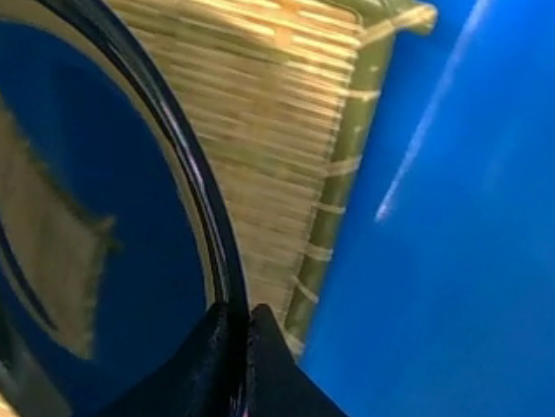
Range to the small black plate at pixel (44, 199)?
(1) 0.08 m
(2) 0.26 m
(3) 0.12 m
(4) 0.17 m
4
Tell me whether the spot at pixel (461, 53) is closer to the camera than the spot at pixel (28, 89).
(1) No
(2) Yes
1
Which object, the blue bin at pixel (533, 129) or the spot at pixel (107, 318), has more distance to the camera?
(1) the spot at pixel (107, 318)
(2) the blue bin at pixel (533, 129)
2
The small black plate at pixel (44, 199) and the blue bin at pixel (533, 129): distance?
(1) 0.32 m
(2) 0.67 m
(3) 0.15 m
3
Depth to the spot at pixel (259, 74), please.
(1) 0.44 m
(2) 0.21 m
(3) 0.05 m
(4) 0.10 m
2
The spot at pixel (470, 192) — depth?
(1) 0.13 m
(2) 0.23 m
2
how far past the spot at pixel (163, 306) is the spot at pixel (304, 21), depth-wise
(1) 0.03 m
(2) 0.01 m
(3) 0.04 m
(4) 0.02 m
3
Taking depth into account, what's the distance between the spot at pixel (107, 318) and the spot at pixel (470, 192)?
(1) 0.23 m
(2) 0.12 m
2
